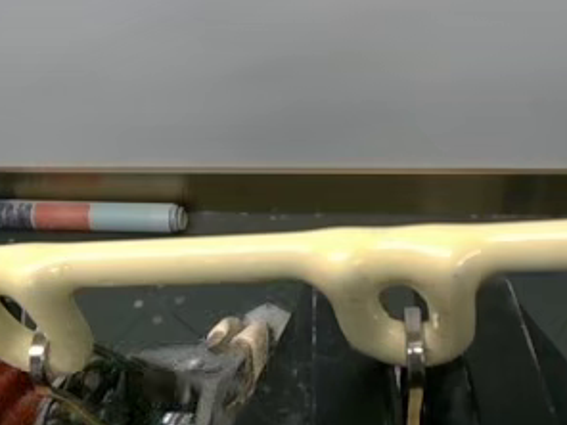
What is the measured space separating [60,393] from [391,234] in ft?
0.183

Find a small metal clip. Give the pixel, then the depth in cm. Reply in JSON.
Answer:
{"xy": [416, 360], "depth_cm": 7.2}

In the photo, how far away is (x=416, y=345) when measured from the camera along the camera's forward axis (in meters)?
0.072

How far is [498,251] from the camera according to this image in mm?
68

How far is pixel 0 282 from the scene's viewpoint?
76mm

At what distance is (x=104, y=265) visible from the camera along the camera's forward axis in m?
0.075

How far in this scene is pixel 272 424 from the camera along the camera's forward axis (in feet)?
0.228

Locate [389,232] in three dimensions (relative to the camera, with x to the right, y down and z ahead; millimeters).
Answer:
(10, 2, 70)

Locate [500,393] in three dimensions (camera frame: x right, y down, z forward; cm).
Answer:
(2.0, 1.7, 6.9)

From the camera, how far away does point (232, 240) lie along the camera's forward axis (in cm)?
7.3

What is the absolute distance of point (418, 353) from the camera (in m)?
0.072

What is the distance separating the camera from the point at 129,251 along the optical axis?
0.074m
